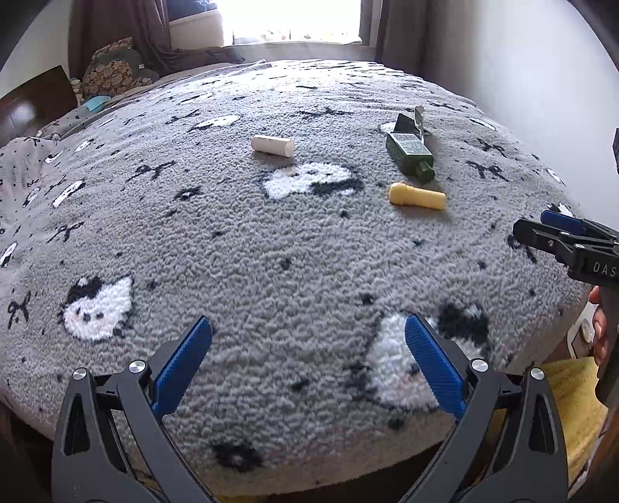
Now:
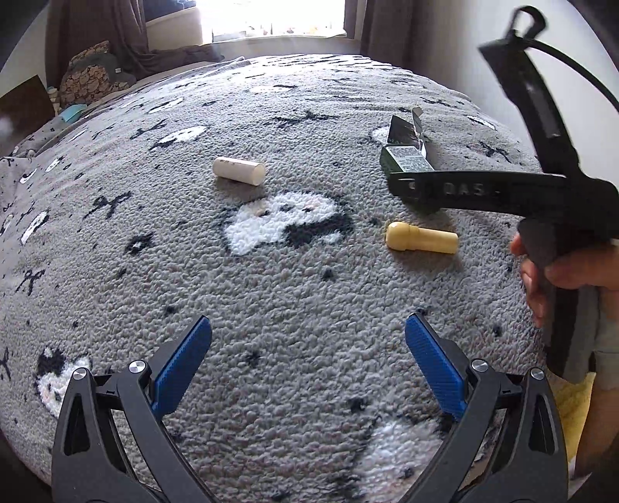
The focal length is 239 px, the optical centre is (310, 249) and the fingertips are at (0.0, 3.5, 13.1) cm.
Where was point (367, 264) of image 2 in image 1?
[374, 210]
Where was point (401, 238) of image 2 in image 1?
[400, 193]
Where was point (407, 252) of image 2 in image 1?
[405, 206]
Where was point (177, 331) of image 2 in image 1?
[223, 246]
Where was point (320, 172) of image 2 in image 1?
[337, 151]
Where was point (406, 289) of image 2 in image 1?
[404, 228]
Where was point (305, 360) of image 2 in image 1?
[326, 266]
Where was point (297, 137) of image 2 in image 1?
[319, 126]
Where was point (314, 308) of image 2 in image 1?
[333, 233]
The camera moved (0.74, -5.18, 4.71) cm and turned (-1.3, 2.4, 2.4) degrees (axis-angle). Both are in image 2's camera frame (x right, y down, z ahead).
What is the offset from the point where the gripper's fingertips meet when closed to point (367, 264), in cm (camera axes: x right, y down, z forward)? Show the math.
In image 1: (374, 210)
Lens distortion: small
Corrected for the turn = (374, 210) rotated by (1.3, -2.4, -2.4) degrees = (362, 202)
Parallax in y = 202 - 264 = -62 px
Pixels from centre = 202 - 249 = -47 px
Depth = (focal length * move down - pixels from centre * move ahead) / parallax = (239 * (-5.18) - (-47) * 4.71) / (-62) = (-1238.02 - (-221.37)) / (-62) = -1016.65 / (-62) = 16.4 cm
Right of the camera = (x - centre x) * depth / focal length = (367 - 310) * 16.4 / 239 = 3.9 cm
Down from the camera = (y - centre y) * depth / focal length = (264 - 249) * 16.4 / 239 = 1.0 cm
Offset = (right, down, depth) - fingertips = (3.9, 1.0, 16.4) - (0.0, 3.5, 13.1) = (3.9, -2.5, 3.3) cm
Between the fingers? no
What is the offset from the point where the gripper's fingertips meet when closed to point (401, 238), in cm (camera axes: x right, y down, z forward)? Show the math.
In image 1: (400, 193)
Lens distortion: too large to triangulate
Depth by eye: about 16.1 cm
Right of the camera: about 6.5 cm
Down from the camera: about -0.8 cm
Offset = (right, down, depth) - fingertips = (6.5, -0.8, 16.1) - (0.0, 3.5, 13.1) = (6.5, -4.3, 3.0) cm
Between the fingers? no
